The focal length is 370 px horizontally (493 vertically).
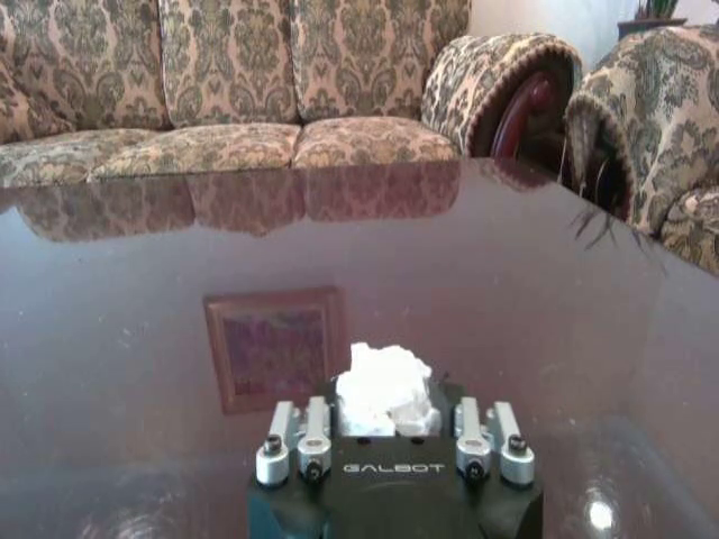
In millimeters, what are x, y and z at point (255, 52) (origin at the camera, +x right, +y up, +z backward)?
(-438, 683, -1486)

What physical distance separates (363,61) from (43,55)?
4.082 ft

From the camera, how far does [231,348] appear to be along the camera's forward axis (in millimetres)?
293

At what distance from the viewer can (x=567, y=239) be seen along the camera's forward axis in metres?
0.442

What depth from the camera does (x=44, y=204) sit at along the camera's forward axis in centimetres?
60.2

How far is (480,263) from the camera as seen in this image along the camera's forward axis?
0.402 m

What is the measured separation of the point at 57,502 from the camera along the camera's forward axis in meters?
0.193

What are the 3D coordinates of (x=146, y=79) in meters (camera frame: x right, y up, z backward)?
(-0.875, 0.596, -1.469)

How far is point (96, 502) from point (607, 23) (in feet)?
8.059

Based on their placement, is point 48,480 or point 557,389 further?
point 557,389

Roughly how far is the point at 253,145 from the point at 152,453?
97.9 centimetres

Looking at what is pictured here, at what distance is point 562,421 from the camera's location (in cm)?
22.8

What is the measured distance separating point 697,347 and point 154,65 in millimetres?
1757

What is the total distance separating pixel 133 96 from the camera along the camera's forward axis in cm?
146.8

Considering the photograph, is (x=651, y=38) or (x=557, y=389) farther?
(x=651, y=38)

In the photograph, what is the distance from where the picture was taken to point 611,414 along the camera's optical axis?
9.15 inches
